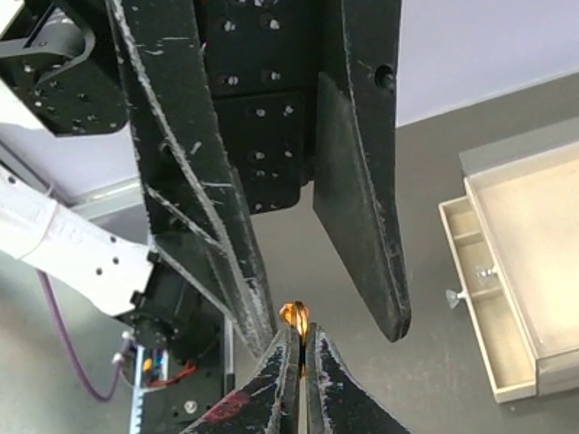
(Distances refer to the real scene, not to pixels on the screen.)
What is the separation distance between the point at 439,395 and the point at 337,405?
49.4 cm

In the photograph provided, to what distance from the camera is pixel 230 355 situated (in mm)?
655

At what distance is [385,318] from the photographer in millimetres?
172

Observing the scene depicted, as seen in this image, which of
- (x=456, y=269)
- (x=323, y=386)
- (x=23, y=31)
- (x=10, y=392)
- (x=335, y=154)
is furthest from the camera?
(x=10, y=392)

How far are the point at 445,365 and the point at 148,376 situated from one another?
34.8 centimetres

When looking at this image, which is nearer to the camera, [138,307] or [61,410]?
[138,307]

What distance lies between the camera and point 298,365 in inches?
4.60

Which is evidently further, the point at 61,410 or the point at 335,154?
the point at 61,410

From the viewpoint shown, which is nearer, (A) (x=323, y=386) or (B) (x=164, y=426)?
(A) (x=323, y=386)

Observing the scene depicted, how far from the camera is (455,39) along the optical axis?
2.397 ft

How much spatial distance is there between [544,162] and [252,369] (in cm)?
39.1

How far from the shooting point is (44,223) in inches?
19.90

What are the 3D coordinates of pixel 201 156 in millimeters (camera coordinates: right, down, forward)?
(-24, -17, 163)

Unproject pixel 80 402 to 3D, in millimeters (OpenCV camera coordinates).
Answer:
(-256, 228, 689)

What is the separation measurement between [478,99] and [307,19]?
62.6 centimetres

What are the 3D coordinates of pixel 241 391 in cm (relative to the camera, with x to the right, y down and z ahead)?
(-0.9, 3.1, 9.8)

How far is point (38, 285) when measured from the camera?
839 millimetres

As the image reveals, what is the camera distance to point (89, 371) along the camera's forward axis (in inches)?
28.12

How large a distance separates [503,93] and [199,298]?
47.2 cm

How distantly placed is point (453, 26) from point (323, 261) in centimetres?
33.5

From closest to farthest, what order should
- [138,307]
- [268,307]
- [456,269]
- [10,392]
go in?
[268,307]
[138,307]
[456,269]
[10,392]

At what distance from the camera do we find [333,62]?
7.22 inches

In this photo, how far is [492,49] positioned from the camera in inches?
29.29
